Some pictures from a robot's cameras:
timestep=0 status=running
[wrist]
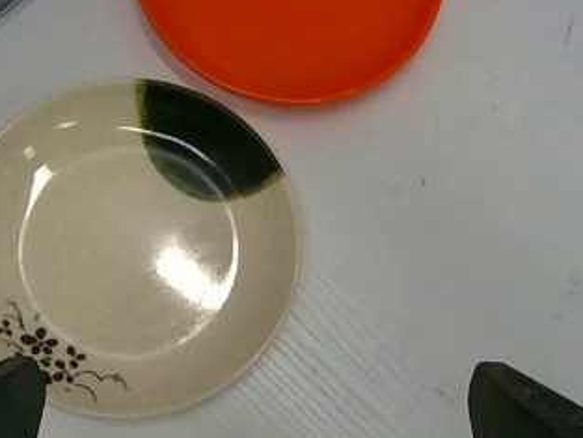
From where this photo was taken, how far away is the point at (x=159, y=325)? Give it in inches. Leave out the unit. 12.7
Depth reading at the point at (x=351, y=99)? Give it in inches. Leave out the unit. 14.3
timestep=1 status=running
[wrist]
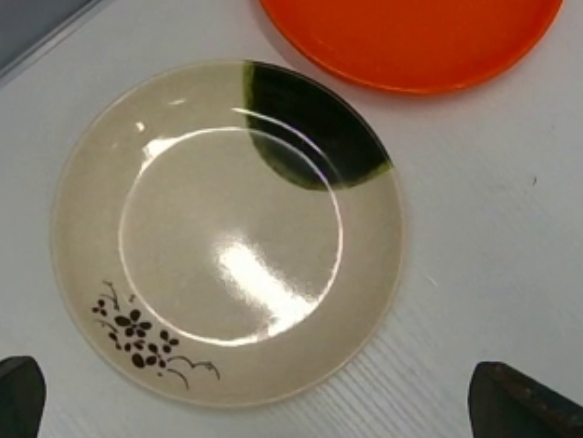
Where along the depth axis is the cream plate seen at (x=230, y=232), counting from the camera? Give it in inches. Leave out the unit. 12.7
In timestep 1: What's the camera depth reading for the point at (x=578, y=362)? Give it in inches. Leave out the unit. 12.5
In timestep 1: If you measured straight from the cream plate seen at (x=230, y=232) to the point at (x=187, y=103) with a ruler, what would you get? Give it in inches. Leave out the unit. 2.4
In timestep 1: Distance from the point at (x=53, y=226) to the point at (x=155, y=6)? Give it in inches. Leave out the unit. 4.6
